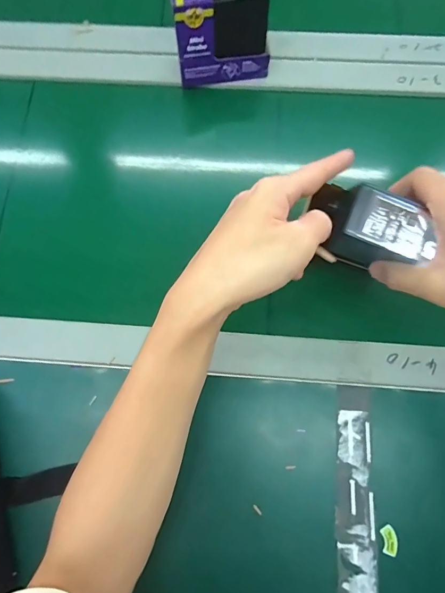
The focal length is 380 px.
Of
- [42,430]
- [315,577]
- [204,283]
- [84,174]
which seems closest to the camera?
[204,283]

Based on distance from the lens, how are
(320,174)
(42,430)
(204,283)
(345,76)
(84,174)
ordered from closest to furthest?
(204,283) < (320,174) < (42,430) < (345,76) < (84,174)

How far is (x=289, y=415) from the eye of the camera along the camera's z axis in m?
0.36

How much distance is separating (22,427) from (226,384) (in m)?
0.20

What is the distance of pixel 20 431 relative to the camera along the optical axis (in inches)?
13.92

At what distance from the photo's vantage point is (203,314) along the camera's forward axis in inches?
9.16

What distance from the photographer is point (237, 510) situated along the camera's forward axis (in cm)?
33.7

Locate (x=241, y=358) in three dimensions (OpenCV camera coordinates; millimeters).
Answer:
(18, 61, 372)

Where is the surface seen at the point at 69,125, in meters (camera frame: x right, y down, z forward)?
(-0.413, -0.461, 1.011)

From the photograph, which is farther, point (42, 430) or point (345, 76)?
point (345, 76)

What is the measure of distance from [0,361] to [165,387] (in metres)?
0.22

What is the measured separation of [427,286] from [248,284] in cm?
13.3

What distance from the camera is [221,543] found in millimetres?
328

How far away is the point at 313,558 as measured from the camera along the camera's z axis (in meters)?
0.32

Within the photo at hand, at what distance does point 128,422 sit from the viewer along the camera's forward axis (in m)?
0.25

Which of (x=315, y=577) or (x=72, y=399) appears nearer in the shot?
(x=315, y=577)

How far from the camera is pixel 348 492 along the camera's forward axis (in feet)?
1.12

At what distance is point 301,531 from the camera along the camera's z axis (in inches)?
12.99

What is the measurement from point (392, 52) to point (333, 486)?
495 millimetres

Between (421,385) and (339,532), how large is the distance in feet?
0.50

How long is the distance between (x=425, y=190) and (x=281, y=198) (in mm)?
116

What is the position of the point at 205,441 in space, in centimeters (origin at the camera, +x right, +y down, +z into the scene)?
(-1.6, 13.7, 35.4)
